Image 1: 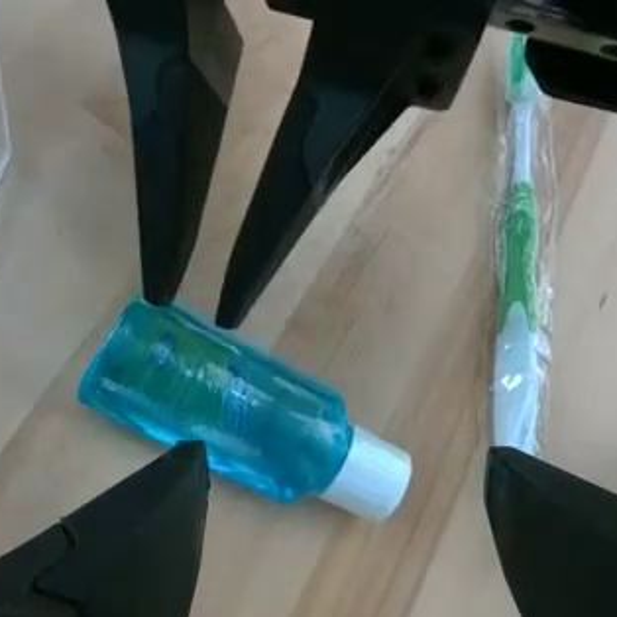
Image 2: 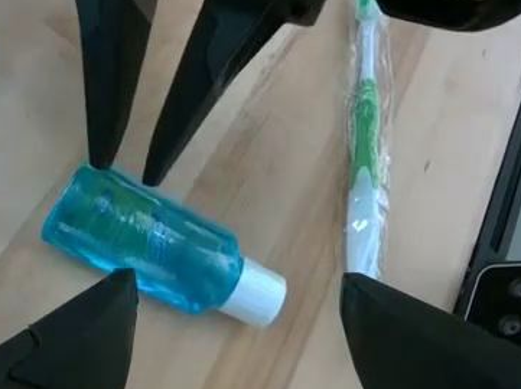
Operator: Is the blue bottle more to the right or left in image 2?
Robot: left
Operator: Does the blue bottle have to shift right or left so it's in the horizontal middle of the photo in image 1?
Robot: right
